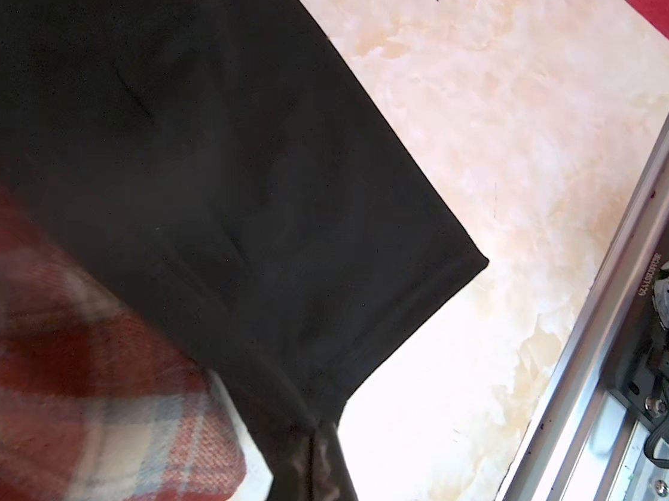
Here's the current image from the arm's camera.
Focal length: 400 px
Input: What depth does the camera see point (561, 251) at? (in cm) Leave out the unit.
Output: 33.4
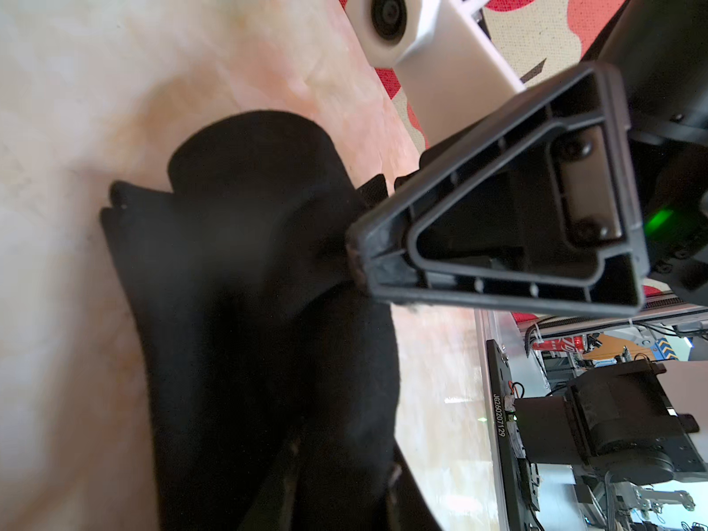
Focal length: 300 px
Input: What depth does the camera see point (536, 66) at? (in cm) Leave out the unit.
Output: 38.9
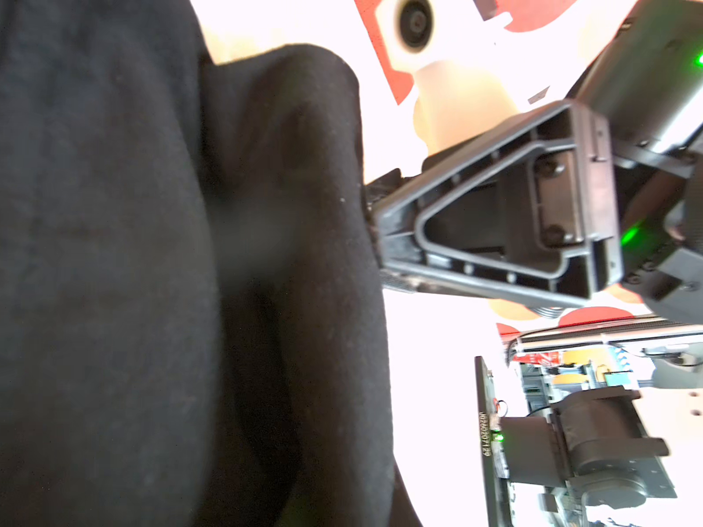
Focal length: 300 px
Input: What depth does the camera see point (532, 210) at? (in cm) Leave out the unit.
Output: 10.5
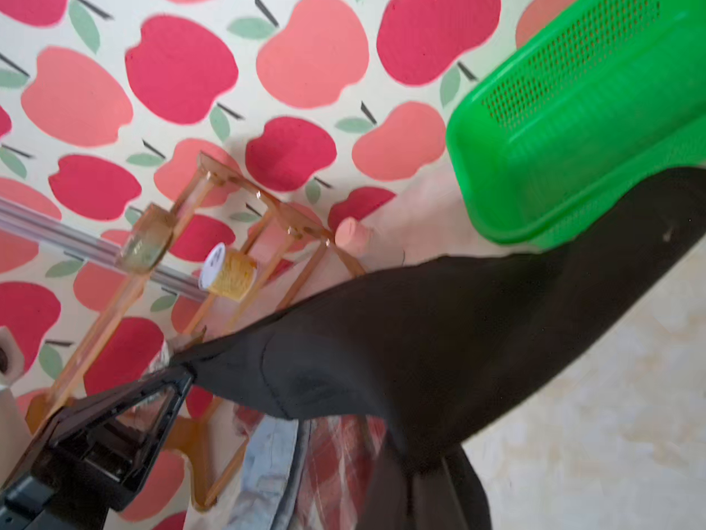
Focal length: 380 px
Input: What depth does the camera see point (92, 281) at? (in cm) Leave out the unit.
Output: 92.8
